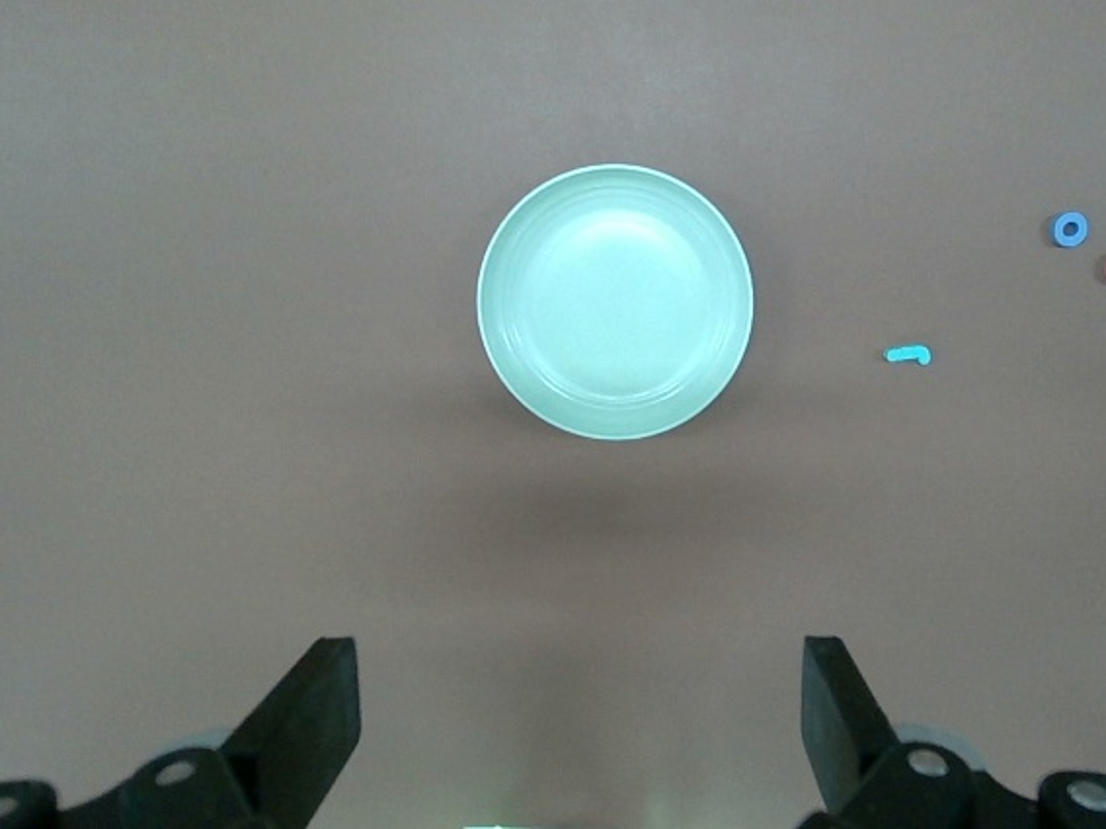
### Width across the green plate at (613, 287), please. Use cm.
19.4 cm

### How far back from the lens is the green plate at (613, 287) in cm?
55.7 cm

